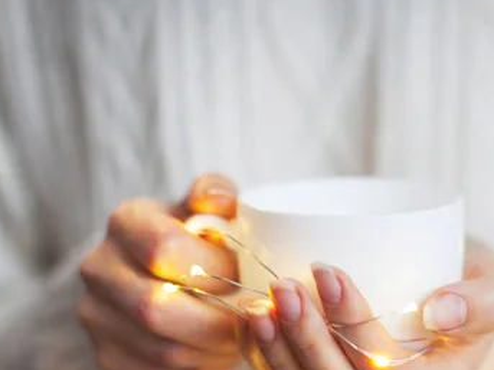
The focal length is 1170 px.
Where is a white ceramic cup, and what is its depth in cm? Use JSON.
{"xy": [352, 241], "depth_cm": 41.6}
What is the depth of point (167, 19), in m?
0.564
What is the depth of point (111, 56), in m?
0.582
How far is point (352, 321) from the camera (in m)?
0.418
